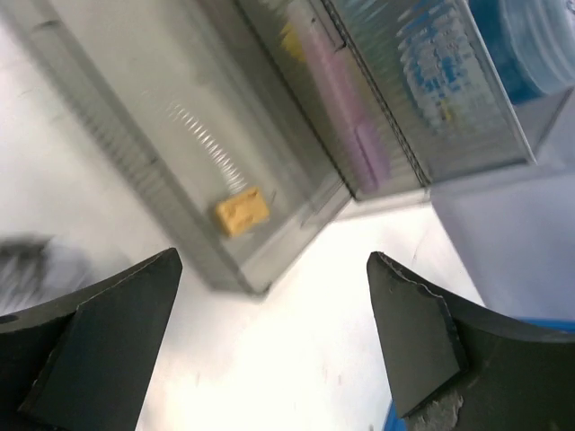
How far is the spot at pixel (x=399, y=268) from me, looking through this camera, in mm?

121 millimeters.

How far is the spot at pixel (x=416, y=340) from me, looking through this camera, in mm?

96 millimeters.

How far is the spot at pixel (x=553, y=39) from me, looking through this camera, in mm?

142 millimeters.

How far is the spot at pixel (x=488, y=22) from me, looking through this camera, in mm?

155 millimeters.

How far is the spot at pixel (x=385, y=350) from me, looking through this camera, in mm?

125 millimeters.

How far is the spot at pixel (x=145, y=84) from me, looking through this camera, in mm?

220 millimeters.

